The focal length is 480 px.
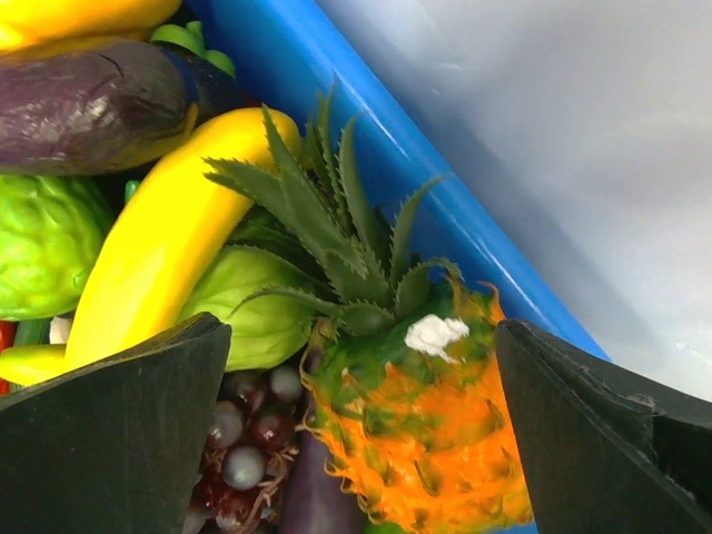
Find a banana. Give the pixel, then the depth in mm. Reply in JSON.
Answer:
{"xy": [156, 244], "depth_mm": 178}

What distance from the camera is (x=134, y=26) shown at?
19.8cm

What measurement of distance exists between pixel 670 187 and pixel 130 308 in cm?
19.8

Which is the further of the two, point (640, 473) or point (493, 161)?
point (493, 161)

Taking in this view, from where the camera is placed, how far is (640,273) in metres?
0.211

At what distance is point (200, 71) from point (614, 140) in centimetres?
16.6

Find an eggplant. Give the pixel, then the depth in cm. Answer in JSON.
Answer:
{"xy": [32, 107], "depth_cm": 15.5}

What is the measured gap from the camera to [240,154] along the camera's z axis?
183 mm

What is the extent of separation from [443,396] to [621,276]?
118mm

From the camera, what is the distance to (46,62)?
0.512 feet

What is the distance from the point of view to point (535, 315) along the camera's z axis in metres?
0.207

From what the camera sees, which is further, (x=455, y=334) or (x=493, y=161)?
(x=493, y=161)

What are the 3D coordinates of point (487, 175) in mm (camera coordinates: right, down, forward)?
(63, -44, 229)

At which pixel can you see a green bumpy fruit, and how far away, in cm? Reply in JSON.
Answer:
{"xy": [7, 239], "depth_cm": 18.2}

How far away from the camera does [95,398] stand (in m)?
0.080

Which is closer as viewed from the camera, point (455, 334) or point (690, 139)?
point (690, 139)

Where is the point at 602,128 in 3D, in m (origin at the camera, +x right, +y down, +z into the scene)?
(0.085, -0.048, 0.162)

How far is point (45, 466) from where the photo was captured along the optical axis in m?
0.066

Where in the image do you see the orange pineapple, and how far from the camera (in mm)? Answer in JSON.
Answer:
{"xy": [423, 433], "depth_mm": 168}

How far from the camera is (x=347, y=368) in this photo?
18.0 cm

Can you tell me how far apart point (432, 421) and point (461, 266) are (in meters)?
0.069
